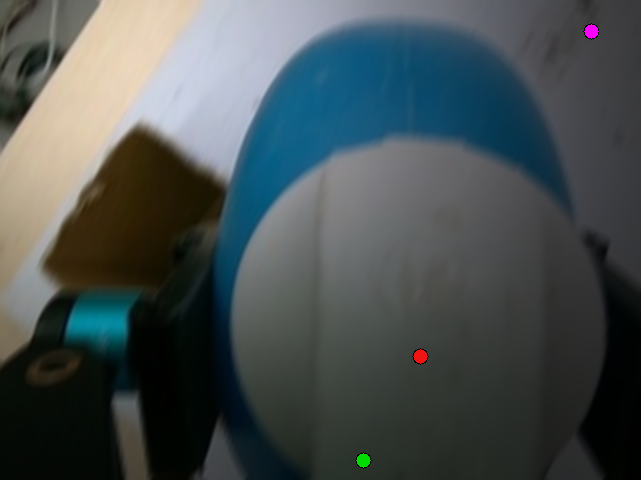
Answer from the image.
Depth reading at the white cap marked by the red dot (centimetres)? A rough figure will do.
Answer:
6
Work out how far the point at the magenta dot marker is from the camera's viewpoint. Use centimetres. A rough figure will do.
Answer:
42
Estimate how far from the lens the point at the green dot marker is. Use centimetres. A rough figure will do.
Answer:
5
